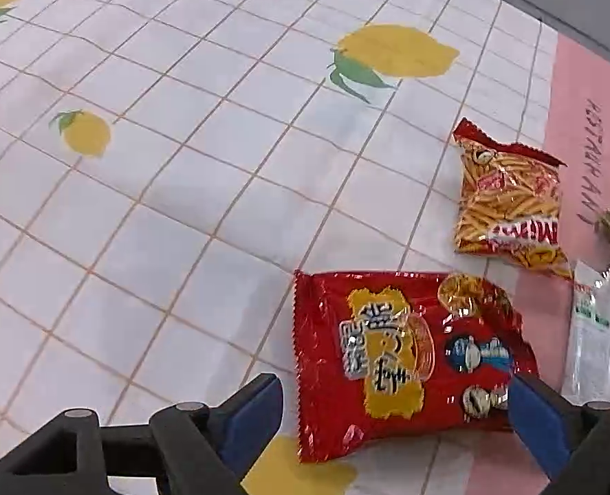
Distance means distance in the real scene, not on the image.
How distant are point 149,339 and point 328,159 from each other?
0.485 feet

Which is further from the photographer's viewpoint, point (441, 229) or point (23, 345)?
point (441, 229)

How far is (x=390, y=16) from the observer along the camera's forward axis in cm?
39.8

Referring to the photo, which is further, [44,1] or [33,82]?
[44,1]

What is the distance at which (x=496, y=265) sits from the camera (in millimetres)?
285

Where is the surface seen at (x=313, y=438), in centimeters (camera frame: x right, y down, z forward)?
(0.2, 8.0, 20.6)

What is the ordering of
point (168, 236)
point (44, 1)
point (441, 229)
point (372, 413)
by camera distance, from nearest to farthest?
point (372, 413), point (168, 236), point (441, 229), point (44, 1)

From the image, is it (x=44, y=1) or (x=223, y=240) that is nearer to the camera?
(x=223, y=240)

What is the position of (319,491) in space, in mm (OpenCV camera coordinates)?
(3, 107, 209)

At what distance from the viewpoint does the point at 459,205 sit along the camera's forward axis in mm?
304

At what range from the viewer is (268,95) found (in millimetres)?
323

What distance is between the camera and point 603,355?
0.825ft

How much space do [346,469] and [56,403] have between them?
137mm

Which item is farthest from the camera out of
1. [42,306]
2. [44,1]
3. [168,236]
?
[44,1]

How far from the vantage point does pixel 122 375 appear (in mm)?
222

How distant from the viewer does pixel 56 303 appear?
233 mm

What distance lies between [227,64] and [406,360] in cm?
22.9

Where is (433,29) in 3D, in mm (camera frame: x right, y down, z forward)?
(104, -187, 400)

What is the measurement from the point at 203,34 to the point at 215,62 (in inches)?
1.37

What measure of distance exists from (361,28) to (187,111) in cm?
16.4

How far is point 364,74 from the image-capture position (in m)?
0.350

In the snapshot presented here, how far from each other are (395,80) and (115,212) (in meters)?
0.214

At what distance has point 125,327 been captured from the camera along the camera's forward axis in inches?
9.18
